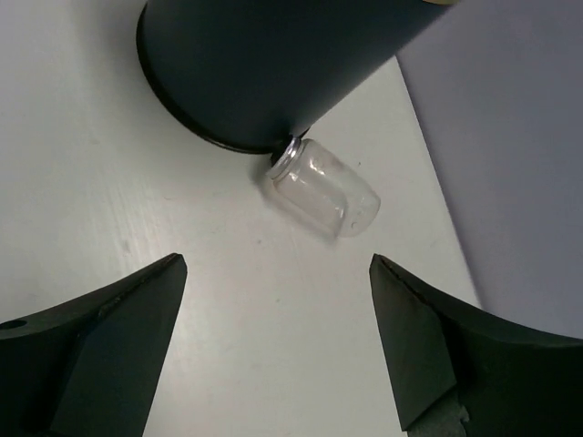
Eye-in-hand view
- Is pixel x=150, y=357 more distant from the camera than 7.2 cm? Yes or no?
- yes
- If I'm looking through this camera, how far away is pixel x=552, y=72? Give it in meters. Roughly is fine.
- Roughly 0.44 m from the viewpoint.
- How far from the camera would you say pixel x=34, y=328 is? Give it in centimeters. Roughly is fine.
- It's 7 cm away.
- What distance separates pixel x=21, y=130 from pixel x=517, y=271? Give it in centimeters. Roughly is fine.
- Somewhere around 63 cm.
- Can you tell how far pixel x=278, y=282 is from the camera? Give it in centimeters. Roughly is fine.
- The camera is 40 cm from pixel x=278, y=282.
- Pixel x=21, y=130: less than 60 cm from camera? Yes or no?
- yes
